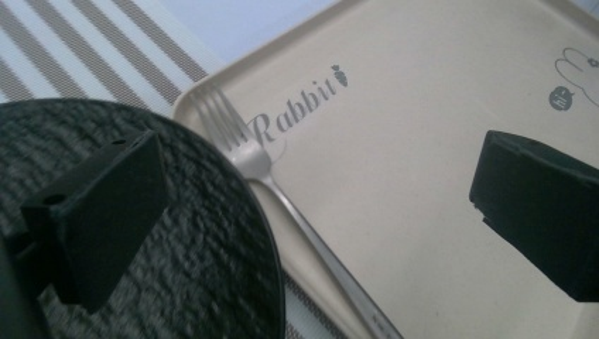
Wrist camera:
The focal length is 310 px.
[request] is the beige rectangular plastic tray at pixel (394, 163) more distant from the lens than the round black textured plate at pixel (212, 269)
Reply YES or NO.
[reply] YES
